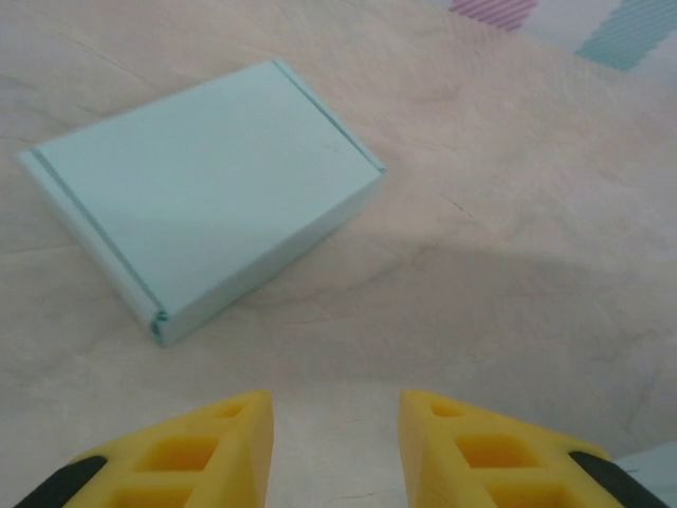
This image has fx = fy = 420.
<question>Given the spot at <499, 438> and the spot at <373, 214>, return the one closer to the camera.</question>
<answer>the spot at <499, 438></answer>
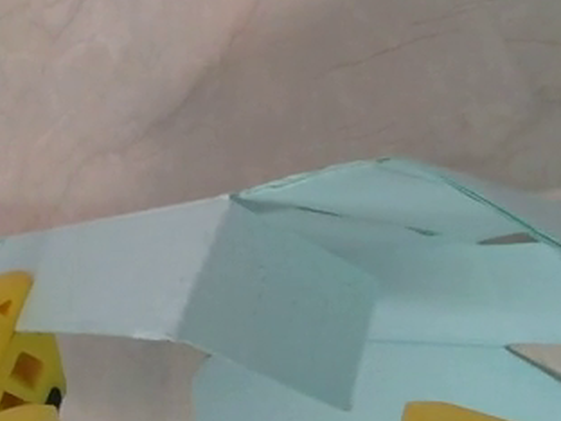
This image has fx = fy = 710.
<question>Given the spot at <335, 62> and the spot at <452, 326>, return the one closer to the camera.</question>
<answer>the spot at <452, 326></answer>
